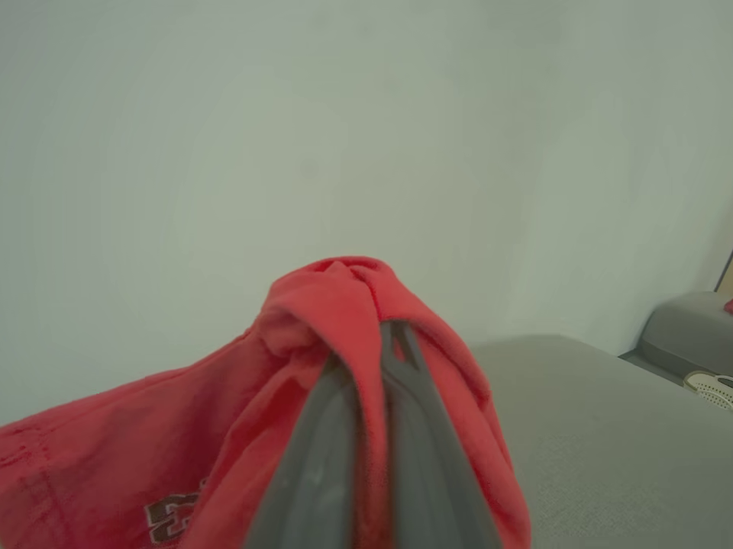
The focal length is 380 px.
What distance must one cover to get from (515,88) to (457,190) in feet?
0.51

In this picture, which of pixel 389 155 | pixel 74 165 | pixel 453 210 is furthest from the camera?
pixel 453 210

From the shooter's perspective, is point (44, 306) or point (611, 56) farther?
point (611, 56)

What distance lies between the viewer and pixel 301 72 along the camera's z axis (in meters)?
0.36

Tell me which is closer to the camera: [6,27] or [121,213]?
[6,27]

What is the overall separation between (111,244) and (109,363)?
12.2 cm

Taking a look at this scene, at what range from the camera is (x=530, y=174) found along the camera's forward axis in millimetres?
570

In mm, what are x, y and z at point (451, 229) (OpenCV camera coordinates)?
(117, -62, 515)

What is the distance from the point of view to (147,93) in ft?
1.02

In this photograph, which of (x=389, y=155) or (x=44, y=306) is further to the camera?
(x=389, y=155)

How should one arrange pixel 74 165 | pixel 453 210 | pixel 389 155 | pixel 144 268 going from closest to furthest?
1. pixel 74 165
2. pixel 144 268
3. pixel 389 155
4. pixel 453 210

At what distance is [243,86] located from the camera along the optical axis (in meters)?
0.34

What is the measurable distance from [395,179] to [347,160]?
0.216ft

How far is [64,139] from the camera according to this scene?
0.30m

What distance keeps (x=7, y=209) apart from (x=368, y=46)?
0.33 metres

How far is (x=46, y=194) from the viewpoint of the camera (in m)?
0.30

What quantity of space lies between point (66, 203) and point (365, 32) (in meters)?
0.30

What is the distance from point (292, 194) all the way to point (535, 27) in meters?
0.39

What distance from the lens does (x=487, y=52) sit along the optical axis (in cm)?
45.8

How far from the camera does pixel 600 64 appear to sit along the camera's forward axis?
586mm

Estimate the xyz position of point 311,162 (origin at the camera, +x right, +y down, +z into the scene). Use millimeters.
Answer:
(-55, -114, 397)

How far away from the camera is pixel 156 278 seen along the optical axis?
1.204ft

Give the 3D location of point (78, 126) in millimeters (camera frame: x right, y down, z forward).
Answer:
(-215, -110, 297)
